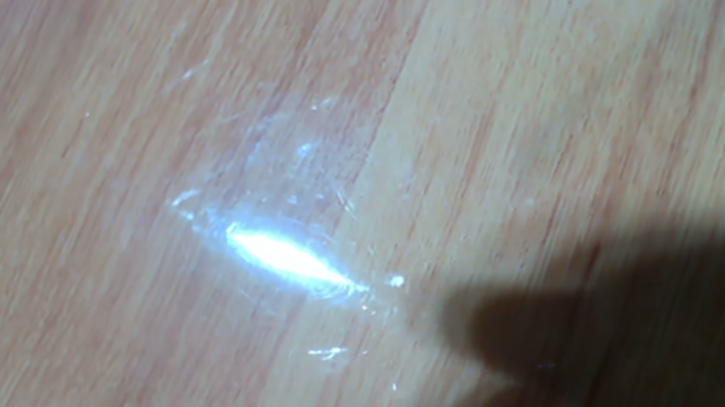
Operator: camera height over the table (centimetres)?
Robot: 23.9cm.
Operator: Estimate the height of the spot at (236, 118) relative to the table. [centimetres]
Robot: 0.0cm.
